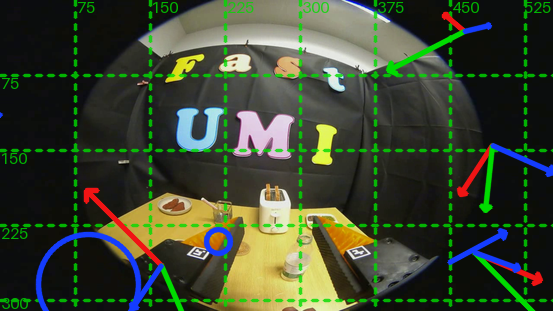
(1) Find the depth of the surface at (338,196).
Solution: ~95.3 centimetres.
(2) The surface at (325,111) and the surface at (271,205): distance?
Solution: ~77.7 centimetres.
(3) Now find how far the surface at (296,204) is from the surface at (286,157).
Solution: ~36.5 centimetres.
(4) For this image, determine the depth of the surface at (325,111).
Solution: ~88.2 centimetres.
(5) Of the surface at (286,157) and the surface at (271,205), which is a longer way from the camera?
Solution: The surface at (286,157).
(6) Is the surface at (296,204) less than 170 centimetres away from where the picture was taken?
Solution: Yes.
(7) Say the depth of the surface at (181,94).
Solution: ~69.4 centimetres.
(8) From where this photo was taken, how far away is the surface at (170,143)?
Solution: ~72.1 centimetres.
